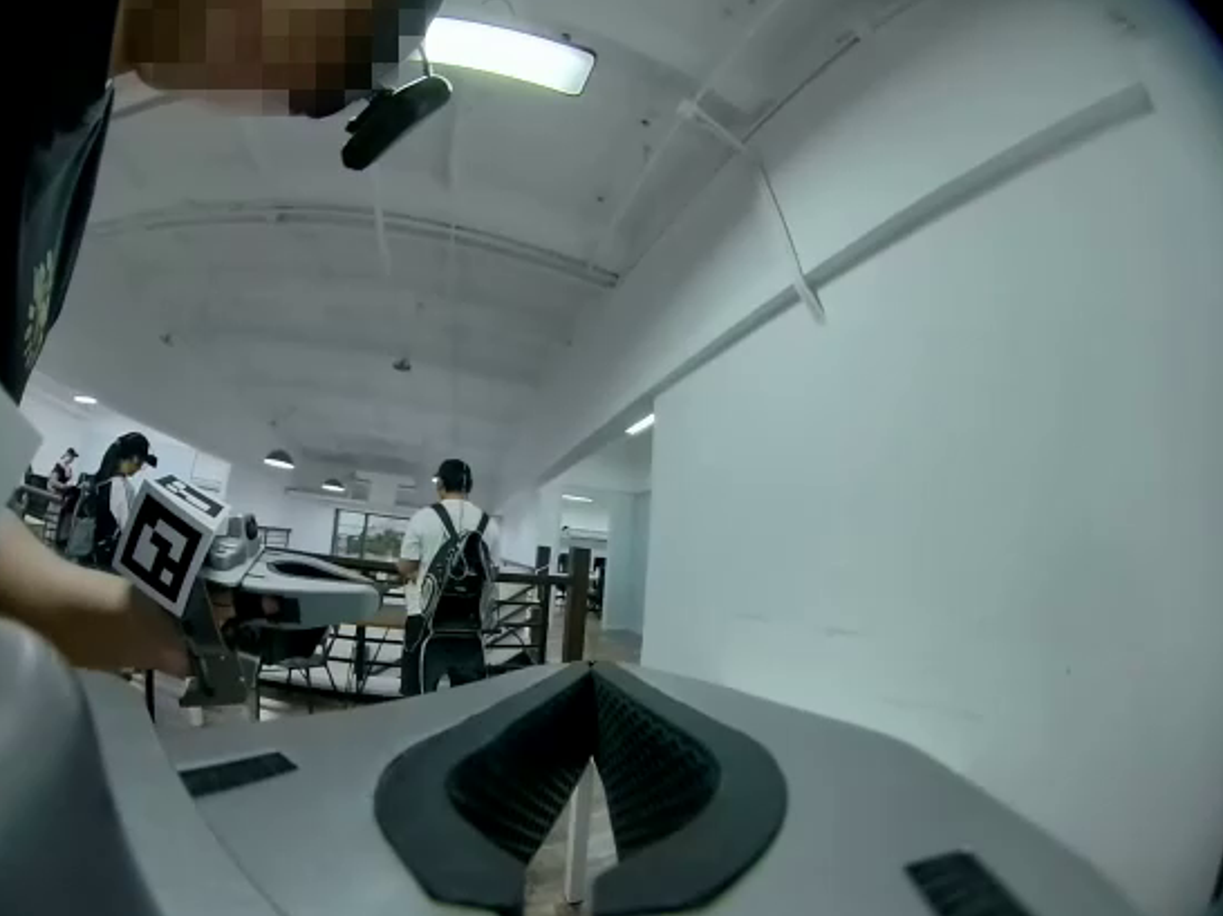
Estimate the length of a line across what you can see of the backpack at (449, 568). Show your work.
Actual size ≈ 32.0 cm
Edges: (426, 568), (493, 568)
Apparent size = 493 − 426 = 67 px
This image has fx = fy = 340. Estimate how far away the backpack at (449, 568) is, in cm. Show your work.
Distance from the camera = focal length × actual size ÷ apparent size = 340 × 32.0 ÷ 67 = 162.4 cm
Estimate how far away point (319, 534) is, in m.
4.78
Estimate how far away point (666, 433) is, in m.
1.74
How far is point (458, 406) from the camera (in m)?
5.39
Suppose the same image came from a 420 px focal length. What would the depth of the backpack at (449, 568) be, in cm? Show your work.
Distance from the camera = focal length × actual size ÷ apparent size = 420 × 32.0 ÷ 67 = 200.6 cm
